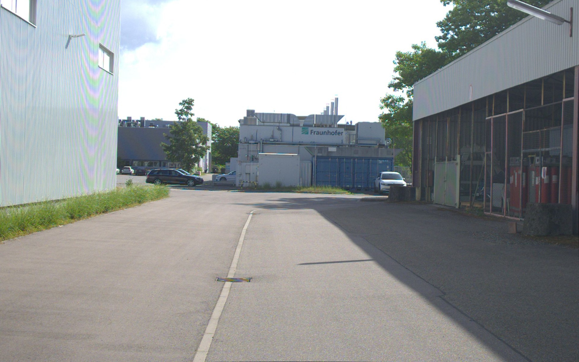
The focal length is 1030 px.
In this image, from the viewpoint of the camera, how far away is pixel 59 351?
28.0ft

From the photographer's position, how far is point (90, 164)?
4051cm

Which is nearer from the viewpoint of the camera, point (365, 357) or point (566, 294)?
point (365, 357)

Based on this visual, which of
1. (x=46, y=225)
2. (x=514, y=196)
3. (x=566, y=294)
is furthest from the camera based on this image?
(x=514, y=196)

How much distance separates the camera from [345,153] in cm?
7842

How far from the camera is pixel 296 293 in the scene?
43.1 feet

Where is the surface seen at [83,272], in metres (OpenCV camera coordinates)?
(-2.91, 1.35, 14.73)

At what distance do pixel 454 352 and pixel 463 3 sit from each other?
174ft

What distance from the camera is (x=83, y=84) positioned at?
127ft

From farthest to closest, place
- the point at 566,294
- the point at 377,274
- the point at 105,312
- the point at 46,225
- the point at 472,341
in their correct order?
the point at 46,225 → the point at 377,274 → the point at 566,294 → the point at 105,312 → the point at 472,341

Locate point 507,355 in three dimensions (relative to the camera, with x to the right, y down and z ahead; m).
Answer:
(1.79, 1.44, 8.41)

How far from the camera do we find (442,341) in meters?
9.21

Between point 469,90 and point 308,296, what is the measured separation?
26.1 metres

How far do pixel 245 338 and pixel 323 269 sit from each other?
667 cm

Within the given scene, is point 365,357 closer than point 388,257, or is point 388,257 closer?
point 365,357

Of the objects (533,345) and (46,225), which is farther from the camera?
(46,225)

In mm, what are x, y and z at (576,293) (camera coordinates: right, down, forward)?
(3546, 1413, 12679)

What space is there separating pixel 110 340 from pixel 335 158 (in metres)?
69.6

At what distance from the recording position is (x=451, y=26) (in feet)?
178

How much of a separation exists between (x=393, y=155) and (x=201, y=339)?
69.6m

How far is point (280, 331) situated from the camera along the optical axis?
32.8 ft

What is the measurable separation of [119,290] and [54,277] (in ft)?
4.80

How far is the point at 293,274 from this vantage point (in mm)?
15515
